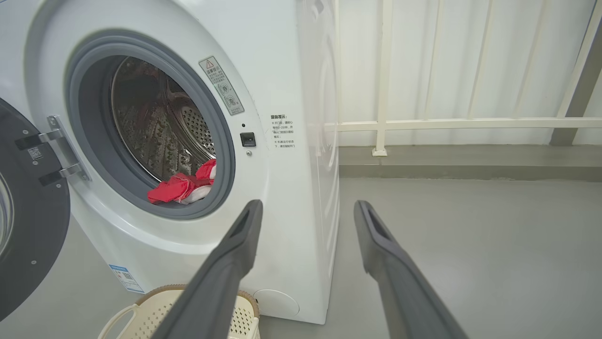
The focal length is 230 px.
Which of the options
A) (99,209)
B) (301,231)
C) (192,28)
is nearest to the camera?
(192,28)

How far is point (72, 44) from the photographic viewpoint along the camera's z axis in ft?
1.101

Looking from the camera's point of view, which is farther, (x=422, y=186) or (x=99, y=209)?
(x=422, y=186)

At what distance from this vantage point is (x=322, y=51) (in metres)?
0.389

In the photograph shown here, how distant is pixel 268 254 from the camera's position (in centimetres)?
41.8

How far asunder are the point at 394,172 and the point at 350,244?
48.0cm

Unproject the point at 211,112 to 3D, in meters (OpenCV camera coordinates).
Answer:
(-0.125, -0.078, 0.334)

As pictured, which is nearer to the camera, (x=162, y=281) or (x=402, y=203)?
(x=162, y=281)

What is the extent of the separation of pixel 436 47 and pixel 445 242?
76.3 centimetres

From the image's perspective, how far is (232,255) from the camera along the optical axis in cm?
7.1

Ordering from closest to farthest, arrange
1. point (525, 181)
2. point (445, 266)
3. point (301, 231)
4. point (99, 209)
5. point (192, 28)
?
point (192, 28)
point (301, 231)
point (99, 209)
point (445, 266)
point (525, 181)

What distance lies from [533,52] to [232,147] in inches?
47.47

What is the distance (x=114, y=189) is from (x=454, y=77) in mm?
1237

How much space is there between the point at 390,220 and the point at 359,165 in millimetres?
331

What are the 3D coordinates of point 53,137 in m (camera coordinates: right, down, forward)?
(-0.454, -0.053, 0.411)

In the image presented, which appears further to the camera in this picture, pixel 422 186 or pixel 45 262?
pixel 422 186

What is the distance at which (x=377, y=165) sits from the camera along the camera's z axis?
1053 millimetres

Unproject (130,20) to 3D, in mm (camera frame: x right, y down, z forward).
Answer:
(-223, -194, 299)

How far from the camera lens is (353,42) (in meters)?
0.976

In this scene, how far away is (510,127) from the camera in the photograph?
95.4 centimetres

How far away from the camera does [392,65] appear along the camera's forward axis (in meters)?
1.003

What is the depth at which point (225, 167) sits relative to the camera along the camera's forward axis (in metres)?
0.373

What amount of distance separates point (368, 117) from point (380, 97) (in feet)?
0.393
